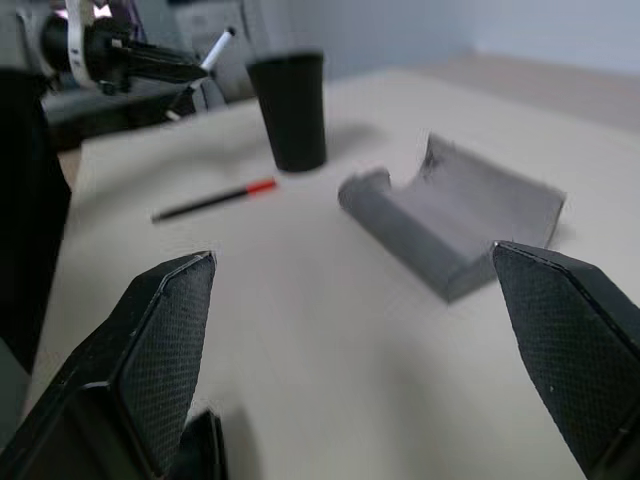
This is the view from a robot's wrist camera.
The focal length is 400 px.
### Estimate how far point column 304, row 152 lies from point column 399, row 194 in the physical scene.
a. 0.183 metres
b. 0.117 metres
b. 0.117 metres

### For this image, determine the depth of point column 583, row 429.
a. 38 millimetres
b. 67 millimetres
b. 67 millimetres

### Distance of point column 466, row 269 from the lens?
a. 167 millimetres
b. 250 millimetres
b. 250 millimetres

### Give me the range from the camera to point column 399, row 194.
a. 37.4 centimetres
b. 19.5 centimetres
a. 37.4 centimetres

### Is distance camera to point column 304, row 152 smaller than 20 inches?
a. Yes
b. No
a. Yes

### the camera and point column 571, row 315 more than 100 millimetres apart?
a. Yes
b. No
b. No

